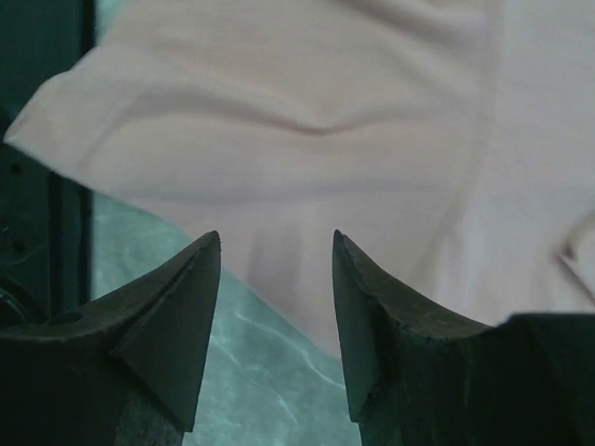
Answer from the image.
Must the jaws be moved left so they line up with the fabric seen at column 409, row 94? Write 1 for yes and 0 for no.
0
does the marble fall within 30 cm of gripper tips
Write 1 for yes and 0 for no.
1
Along the gripper's forward direction, how far do the fingertips have left to the fabric?
Roughly 7.6 cm.
